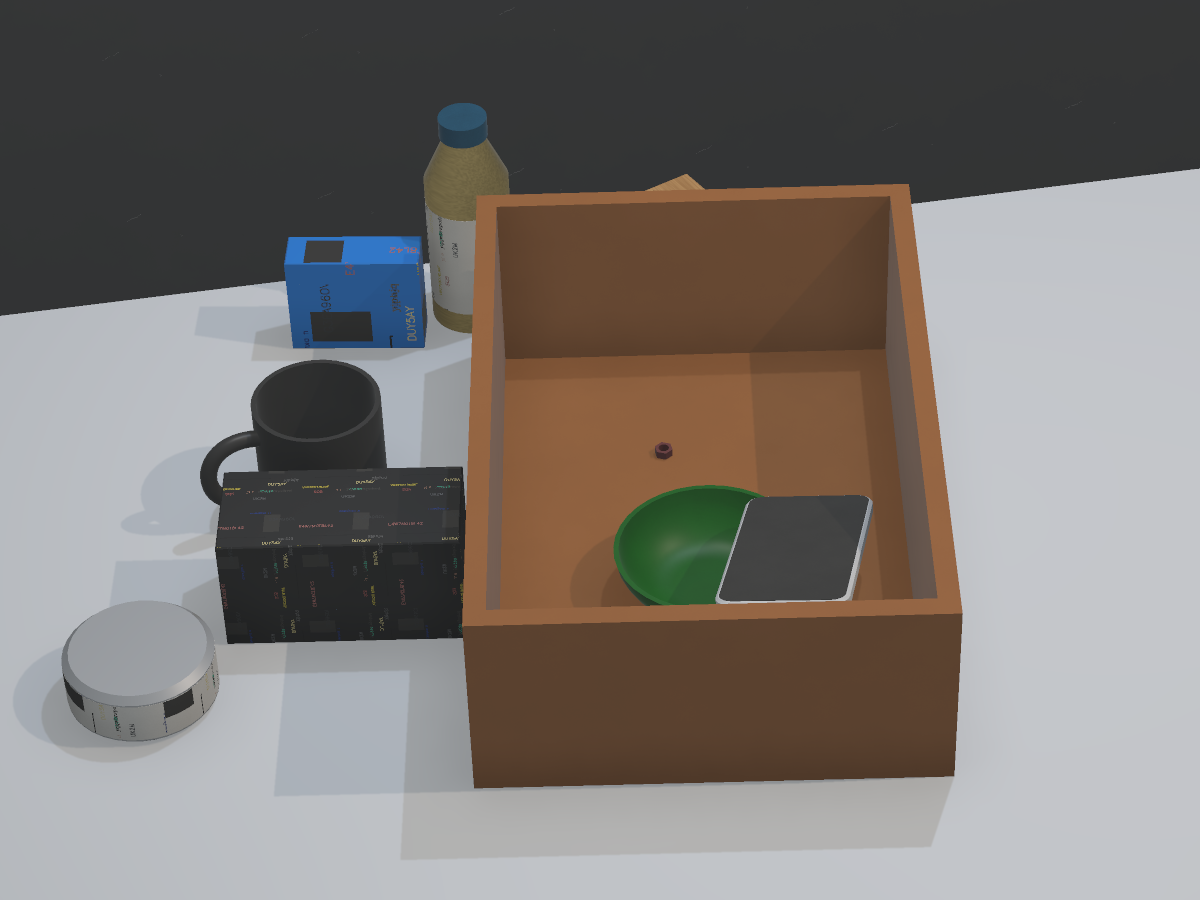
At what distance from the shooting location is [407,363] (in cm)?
219.6

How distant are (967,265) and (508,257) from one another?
31.3cm

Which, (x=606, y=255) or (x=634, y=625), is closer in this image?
(x=634, y=625)

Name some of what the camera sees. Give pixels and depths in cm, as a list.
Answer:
- bottle (455, 208): 215.6 cm

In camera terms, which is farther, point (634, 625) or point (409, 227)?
point (409, 227)

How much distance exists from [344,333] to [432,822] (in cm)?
41.6

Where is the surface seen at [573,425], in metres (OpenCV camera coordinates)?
(-0.016, -0.015, 2.141)

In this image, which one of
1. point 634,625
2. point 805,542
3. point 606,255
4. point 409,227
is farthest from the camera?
point 409,227

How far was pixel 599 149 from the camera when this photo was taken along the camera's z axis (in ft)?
8.631

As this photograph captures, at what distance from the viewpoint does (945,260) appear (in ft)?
7.419

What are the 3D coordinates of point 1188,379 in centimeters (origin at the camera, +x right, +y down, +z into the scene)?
(36.0, -4.3, 216.3)

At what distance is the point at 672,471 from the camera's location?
2105mm

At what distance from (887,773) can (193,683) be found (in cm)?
38.2

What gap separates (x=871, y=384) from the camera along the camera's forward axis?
2.163 m

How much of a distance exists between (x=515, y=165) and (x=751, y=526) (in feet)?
2.316

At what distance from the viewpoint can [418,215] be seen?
104.01 inches

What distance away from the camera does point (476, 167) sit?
7.046ft

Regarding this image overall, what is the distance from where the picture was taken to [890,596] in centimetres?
201.6
